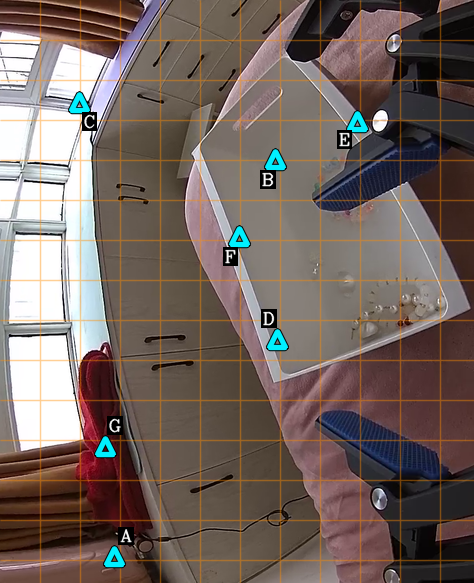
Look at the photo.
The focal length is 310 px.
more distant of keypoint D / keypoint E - Keypoint D.
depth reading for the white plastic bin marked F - 12.2 inches.
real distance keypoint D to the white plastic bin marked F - 4.4 inches.
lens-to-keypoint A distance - 22.1 inches.
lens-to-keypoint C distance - 57.9 inches.
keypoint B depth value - 15.1 inches.
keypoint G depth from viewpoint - 26.5 inches.
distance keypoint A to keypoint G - 13.9 inches.
